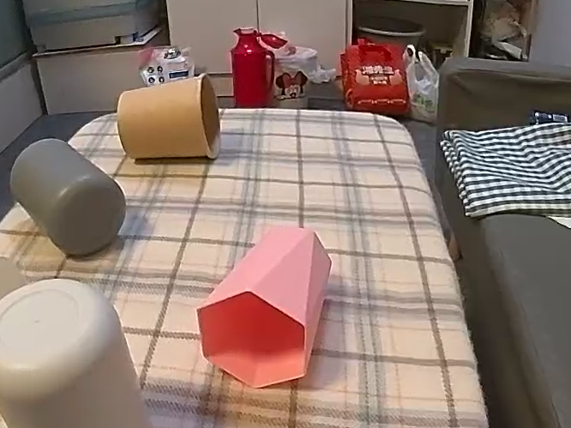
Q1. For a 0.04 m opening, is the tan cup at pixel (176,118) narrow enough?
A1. nope

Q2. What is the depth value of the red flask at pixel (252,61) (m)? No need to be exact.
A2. Approximately 1.64 m.

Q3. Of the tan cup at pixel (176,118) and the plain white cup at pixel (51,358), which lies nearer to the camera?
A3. That would be the plain white cup.

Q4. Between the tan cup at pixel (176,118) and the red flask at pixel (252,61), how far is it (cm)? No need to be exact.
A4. They're about 130 cm apart.

